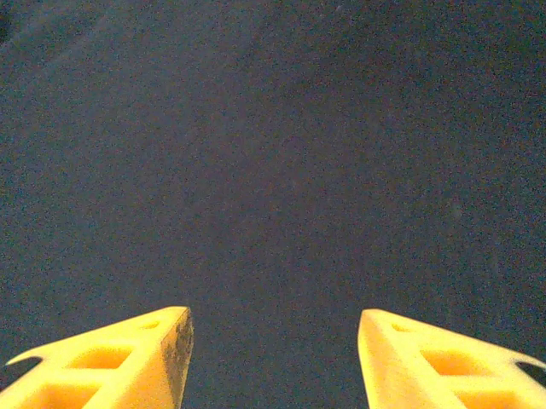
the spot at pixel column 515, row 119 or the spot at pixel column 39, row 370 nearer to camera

The spot at pixel column 39, row 370.

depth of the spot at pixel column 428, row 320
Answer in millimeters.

Approximately 171 mm.

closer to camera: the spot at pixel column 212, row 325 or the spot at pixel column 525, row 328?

The spot at pixel column 525, row 328.

